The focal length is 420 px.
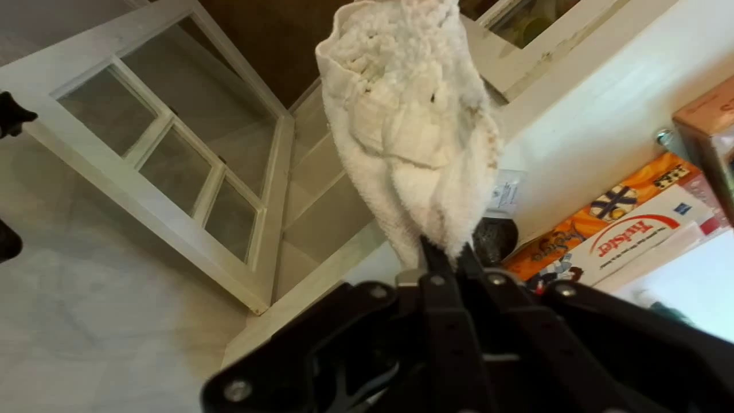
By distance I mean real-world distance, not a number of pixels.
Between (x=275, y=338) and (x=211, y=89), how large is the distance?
1183mm

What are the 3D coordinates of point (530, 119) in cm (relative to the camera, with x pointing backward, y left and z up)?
(-44.9, -17.1, 9.6)

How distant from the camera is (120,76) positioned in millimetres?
723

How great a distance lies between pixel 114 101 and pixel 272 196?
1.190 feet

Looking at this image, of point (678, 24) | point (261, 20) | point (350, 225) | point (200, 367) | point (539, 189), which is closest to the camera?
point (678, 24)

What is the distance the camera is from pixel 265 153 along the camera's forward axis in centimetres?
115.7

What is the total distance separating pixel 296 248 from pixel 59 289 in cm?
46.6

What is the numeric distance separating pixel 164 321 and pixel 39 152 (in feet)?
1.060

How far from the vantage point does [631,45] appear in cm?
40.8

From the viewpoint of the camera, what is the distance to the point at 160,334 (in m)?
0.613

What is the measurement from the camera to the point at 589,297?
116 mm

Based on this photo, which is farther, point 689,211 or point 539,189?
point 539,189

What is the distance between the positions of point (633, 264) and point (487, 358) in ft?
1.309

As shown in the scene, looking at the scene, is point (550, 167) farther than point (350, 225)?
No

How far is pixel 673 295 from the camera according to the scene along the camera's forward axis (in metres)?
0.435

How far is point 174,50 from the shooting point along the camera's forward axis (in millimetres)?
1102

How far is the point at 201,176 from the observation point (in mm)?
791

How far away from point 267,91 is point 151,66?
1.545ft

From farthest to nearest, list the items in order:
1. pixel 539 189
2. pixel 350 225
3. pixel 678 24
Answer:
pixel 350 225, pixel 539 189, pixel 678 24

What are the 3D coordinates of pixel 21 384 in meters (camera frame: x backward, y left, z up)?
(-0.455, 0.377, -0.190)

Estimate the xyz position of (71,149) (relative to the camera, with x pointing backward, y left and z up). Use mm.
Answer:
(-525, 373, 75)

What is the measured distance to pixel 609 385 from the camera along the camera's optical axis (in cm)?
7.6

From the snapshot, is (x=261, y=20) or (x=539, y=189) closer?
(x=539, y=189)
